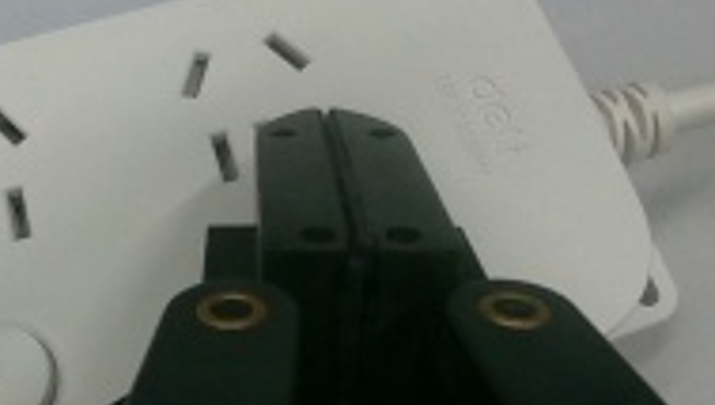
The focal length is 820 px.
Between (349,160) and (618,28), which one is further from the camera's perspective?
(618,28)

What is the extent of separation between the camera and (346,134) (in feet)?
0.33

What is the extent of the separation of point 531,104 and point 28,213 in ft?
0.24

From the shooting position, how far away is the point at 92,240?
0.351ft

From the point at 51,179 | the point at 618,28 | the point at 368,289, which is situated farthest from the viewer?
the point at 618,28

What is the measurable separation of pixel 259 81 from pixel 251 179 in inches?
0.63

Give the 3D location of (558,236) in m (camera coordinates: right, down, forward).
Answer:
(0.026, 0.005, 0.113)

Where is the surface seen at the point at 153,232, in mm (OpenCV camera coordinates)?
(-28, 4, 108)

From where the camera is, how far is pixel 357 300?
8.3cm

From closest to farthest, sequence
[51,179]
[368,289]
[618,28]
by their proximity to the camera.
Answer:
1. [368,289]
2. [51,179]
3. [618,28]

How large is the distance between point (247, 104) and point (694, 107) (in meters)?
0.07

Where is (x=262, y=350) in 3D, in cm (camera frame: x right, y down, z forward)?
(-0.8, 1.3, 7.0)

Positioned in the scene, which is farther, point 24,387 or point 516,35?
point 516,35

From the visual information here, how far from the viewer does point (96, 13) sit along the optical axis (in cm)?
15.9

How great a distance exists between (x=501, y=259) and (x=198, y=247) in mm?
40

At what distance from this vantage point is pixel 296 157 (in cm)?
9.7

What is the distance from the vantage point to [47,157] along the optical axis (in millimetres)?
112

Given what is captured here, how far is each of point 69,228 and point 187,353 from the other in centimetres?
4.6

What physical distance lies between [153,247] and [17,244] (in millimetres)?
18

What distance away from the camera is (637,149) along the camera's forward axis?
0.438 ft

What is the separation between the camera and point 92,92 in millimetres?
116

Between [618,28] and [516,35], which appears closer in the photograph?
[516,35]

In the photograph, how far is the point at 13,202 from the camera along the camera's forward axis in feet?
0.36
